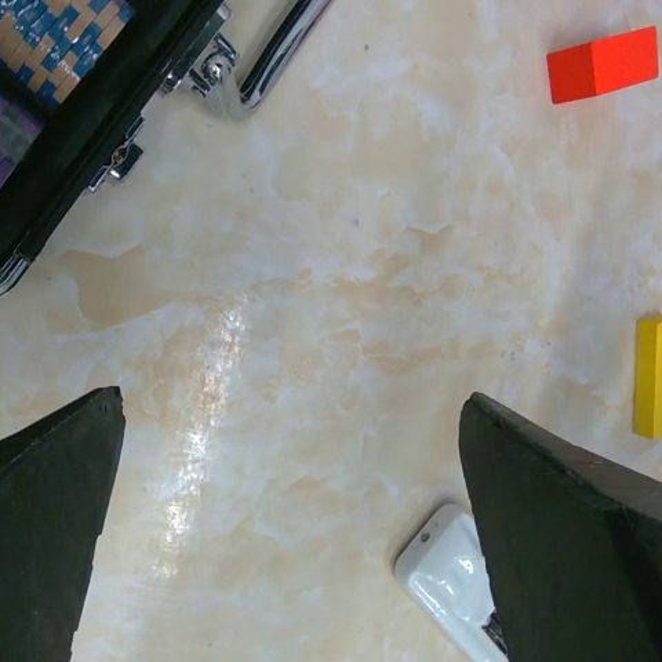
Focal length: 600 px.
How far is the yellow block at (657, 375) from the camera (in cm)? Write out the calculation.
True size ≈ 7.7 cm
Edges: (655, 438), (659, 315)
Size in the image = √((659 - 655)² + (438 - 315)²) = 123 px
Depth = focal length · true size / size in the image = 600 · 7.7 / 123 = 37.6 cm
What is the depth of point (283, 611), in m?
0.275
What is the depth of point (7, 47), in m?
0.156
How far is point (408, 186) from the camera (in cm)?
27.1
